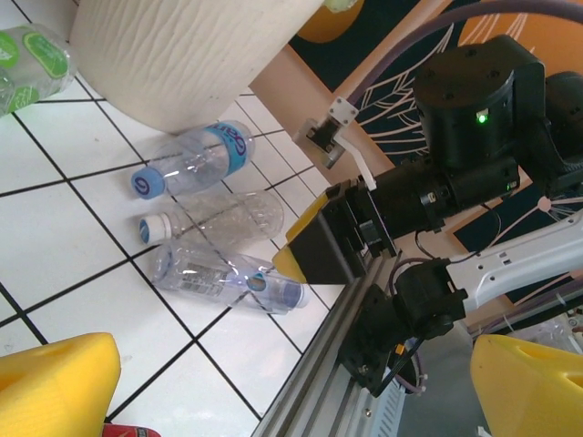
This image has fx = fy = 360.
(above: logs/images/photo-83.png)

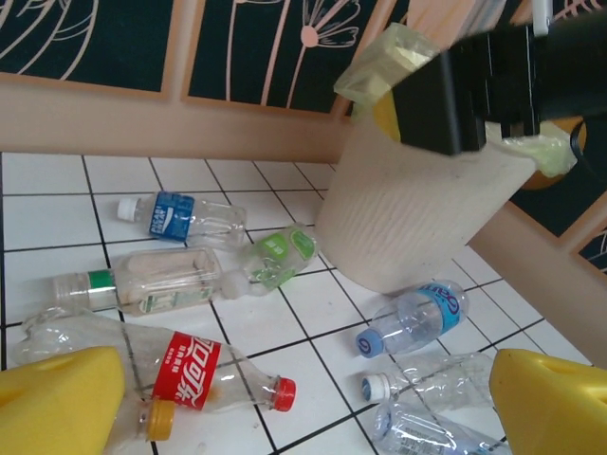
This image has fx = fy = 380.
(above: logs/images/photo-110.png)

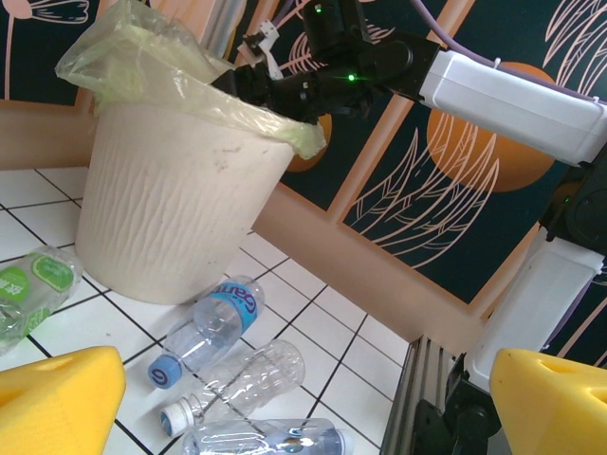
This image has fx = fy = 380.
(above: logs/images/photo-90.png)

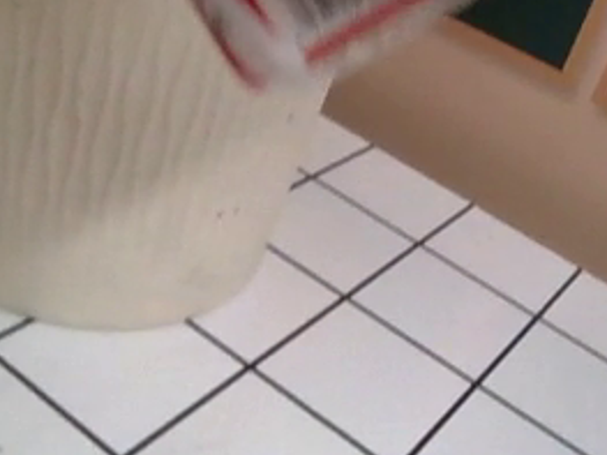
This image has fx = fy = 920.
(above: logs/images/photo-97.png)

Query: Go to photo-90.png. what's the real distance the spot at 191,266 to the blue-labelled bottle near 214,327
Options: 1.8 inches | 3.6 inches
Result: 3.6 inches
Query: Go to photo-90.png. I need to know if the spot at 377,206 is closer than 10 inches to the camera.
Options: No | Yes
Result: No
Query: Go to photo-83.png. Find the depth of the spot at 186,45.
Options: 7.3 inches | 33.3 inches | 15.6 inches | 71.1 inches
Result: 15.6 inches
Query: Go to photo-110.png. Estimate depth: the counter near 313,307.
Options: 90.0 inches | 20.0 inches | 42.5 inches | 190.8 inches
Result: 20.0 inches
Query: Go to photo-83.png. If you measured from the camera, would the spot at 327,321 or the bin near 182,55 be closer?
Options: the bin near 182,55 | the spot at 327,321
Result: the bin near 182,55
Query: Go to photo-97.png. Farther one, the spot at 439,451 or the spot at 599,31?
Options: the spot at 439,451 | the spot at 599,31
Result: the spot at 599,31
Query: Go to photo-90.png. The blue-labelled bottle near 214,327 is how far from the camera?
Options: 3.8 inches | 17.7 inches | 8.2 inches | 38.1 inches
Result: 17.7 inches
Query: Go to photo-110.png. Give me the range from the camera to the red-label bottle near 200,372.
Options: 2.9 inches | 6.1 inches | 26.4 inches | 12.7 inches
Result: 12.7 inches
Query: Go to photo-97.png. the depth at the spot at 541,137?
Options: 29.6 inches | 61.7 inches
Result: 29.6 inches
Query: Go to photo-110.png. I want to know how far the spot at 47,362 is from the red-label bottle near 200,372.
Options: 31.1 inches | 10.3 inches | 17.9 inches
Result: 10.3 inches
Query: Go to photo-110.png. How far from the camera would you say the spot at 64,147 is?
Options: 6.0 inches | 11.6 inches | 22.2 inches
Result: 22.2 inches
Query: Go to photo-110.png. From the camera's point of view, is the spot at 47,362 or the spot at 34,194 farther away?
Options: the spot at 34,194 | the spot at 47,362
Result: the spot at 34,194
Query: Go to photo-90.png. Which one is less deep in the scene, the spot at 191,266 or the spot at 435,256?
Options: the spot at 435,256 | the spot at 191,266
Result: the spot at 191,266
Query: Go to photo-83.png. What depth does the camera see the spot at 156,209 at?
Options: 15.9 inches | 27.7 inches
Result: 15.9 inches
